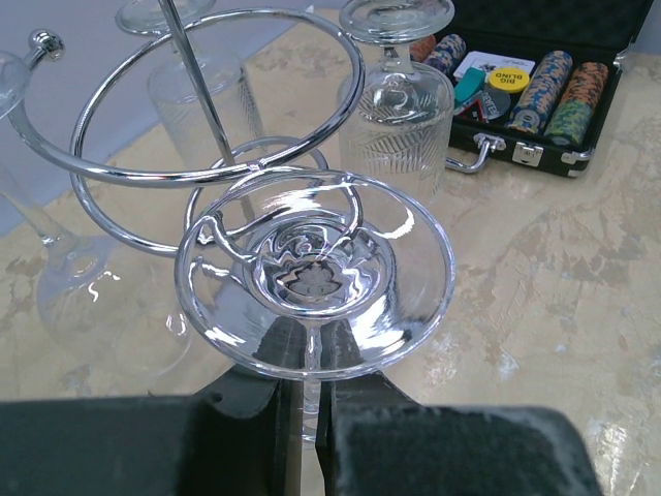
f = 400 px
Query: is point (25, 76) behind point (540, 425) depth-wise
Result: yes
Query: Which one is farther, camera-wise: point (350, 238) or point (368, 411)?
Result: point (350, 238)
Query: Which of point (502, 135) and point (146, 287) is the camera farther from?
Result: point (502, 135)
